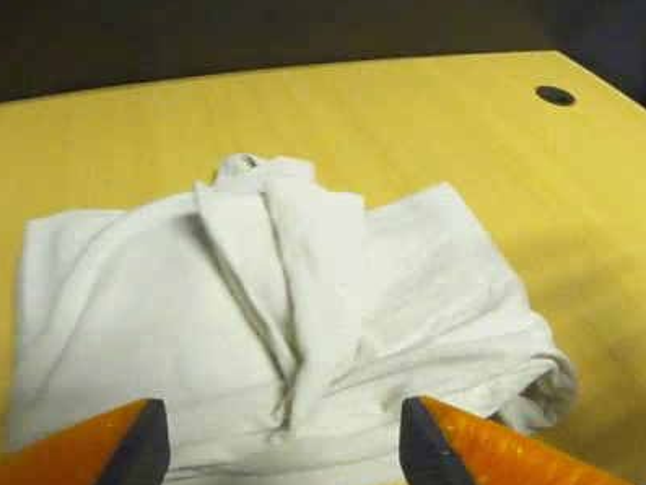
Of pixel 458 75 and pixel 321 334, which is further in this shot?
pixel 458 75

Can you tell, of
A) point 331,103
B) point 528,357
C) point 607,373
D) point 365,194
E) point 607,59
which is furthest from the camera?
point 607,59

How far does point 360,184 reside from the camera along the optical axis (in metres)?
0.459

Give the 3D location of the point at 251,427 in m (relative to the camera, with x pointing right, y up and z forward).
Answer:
(-0.031, -0.098, 0.227)

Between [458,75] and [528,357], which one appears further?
[458,75]

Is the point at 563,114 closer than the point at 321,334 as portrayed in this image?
No

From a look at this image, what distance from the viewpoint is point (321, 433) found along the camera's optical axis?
0.760 feet

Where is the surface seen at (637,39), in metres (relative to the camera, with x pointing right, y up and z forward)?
(0.571, 0.381, 0.739)

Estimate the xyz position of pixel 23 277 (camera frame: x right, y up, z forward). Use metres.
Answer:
(-0.183, -0.030, 0.283)

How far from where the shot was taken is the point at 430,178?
47.2cm

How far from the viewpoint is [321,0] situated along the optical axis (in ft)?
1.626

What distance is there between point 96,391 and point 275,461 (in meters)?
0.094

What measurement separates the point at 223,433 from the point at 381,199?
0.281 metres

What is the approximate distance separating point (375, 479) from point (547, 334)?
12.8cm

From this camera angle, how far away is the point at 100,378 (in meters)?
0.233

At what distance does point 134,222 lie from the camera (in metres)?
0.299

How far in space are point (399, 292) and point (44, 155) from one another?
0.367 meters

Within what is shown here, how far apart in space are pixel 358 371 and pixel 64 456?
173 millimetres

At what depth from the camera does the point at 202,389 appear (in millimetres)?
236

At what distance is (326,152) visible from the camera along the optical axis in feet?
1.592

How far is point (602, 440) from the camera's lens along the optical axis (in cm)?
28.2

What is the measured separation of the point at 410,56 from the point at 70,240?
504 millimetres

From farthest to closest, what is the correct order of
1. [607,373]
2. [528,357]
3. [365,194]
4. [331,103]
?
1. [331,103]
2. [365,194]
3. [607,373]
4. [528,357]
